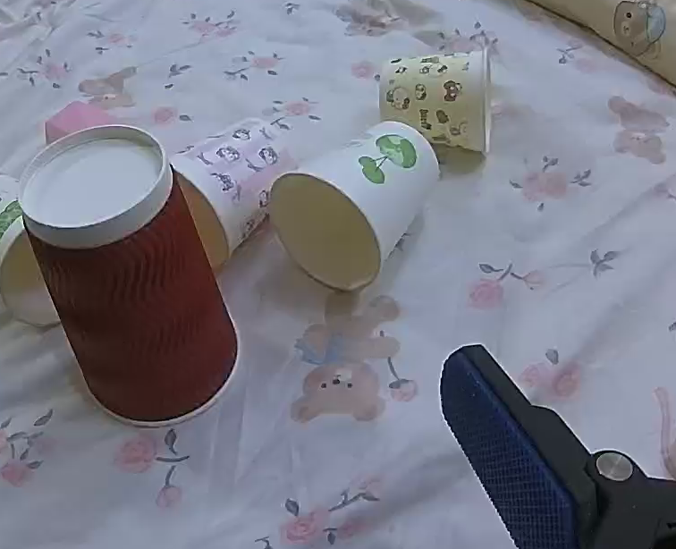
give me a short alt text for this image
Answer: Several paper cups lie scattered on a printed bedsheet, with a gripper finger in the lower right corner.
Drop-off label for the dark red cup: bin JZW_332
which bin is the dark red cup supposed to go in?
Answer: It goes in bin JZW_332.
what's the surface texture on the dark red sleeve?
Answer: wavy ripples
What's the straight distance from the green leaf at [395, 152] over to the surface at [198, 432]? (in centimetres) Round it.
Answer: 17
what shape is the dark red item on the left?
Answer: It's a tapered cylinder, narrower at the top as it stands.
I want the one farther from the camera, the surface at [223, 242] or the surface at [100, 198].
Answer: surface at [223, 242]
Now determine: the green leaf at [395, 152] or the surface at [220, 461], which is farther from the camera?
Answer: green leaf at [395, 152]
